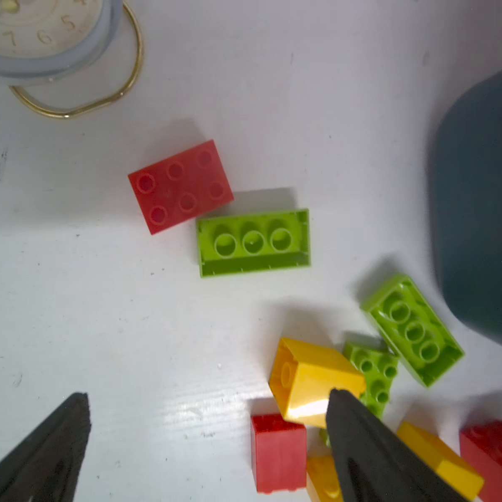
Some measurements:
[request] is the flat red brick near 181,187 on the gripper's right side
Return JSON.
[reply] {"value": false}
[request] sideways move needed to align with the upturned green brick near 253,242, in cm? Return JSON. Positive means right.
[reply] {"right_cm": 2.6}
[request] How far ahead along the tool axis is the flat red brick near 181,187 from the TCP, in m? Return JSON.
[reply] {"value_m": 0.085}
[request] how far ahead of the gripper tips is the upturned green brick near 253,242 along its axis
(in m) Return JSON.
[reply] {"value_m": 0.084}
